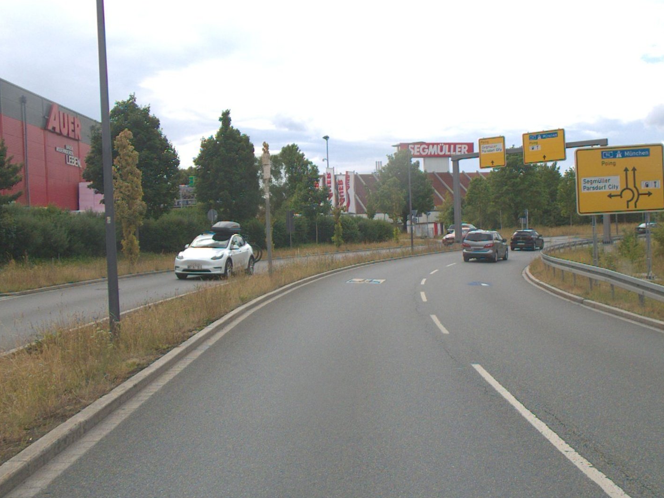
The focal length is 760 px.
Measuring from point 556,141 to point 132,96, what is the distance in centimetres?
2827

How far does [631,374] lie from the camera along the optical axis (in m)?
8.71

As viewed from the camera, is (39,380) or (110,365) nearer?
(39,380)

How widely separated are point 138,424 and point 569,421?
3.62 meters

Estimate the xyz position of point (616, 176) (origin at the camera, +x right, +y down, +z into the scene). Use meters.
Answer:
(8.68, -2.11, 22.93)

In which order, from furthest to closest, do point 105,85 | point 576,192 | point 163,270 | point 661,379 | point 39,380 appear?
point 163,270 → point 576,192 → point 105,85 → point 661,379 → point 39,380

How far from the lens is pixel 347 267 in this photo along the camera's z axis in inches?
1273

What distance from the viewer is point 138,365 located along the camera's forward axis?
8461mm

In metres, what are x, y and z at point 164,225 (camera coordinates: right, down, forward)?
(-10.87, -1.44, 49.59)

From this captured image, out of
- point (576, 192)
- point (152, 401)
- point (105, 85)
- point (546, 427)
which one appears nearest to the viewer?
point (546, 427)

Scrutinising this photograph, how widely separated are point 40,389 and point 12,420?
0.81m

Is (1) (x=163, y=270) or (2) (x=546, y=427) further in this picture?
(1) (x=163, y=270)

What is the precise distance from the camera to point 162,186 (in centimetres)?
4478

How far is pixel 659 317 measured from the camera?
1384cm

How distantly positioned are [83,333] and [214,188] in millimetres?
46200

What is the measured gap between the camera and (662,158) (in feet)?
76.2

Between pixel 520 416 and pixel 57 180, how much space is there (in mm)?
58295

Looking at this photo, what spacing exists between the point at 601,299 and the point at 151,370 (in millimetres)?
12584

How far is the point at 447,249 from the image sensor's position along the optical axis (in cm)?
5200

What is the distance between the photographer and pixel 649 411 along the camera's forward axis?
688 cm

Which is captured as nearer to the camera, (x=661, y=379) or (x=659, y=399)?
(x=659, y=399)

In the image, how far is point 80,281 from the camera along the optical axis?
24508 mm

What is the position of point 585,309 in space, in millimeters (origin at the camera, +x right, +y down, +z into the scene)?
(5555, 1269, 16508)
